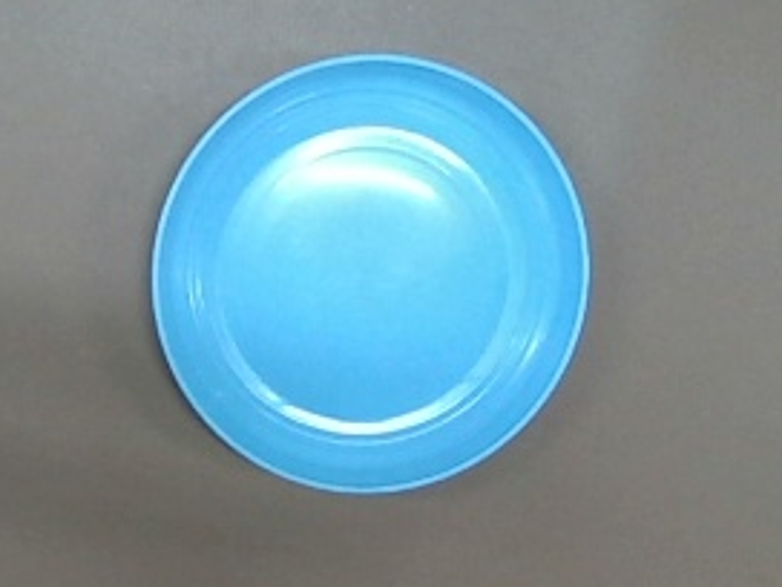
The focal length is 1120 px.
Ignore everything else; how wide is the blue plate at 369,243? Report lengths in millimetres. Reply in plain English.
I'd estimate 197 millimeters.

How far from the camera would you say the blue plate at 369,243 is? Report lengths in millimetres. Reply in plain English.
It's 516 millimeters away.

